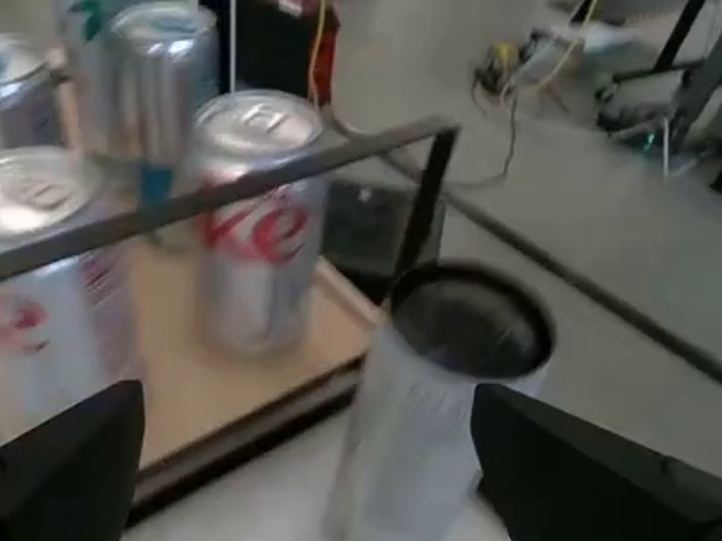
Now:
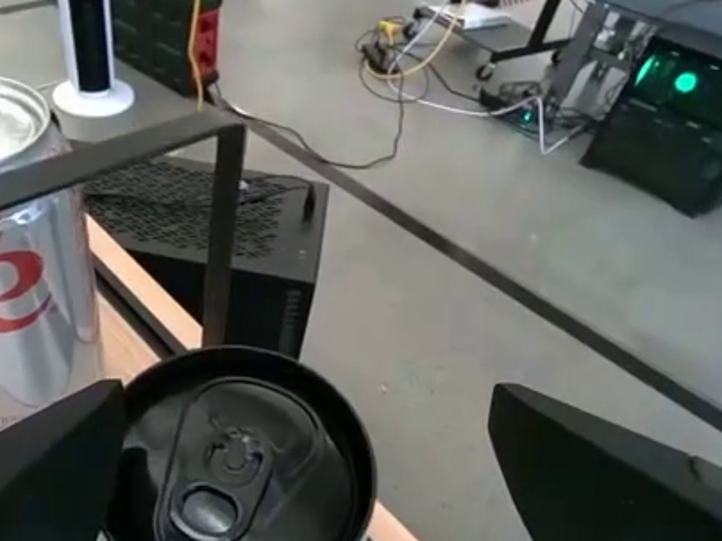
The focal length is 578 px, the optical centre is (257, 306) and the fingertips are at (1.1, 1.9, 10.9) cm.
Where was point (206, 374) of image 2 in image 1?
[452, 278]
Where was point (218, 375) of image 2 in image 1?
[463, 278]
